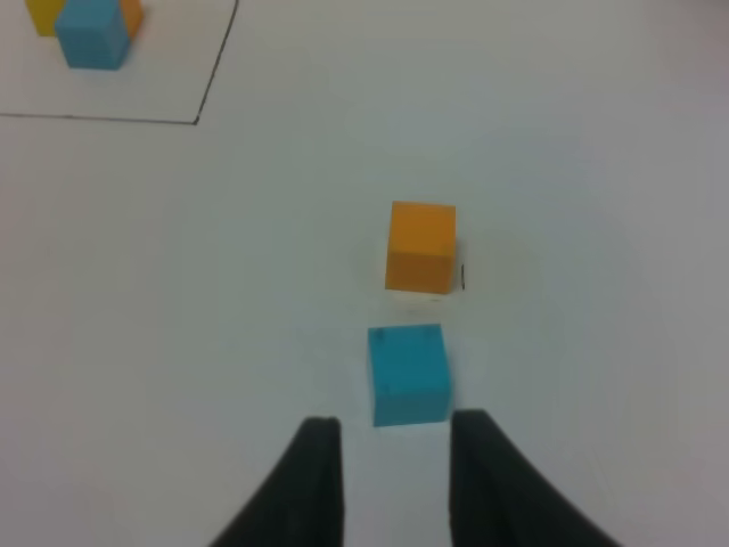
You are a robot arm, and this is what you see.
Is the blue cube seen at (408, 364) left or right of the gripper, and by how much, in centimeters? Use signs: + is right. +2.6
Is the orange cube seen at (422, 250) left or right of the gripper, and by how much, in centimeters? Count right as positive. +3.8
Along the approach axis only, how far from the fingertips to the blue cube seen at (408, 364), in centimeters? 21.4
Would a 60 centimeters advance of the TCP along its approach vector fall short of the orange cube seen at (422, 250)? No.
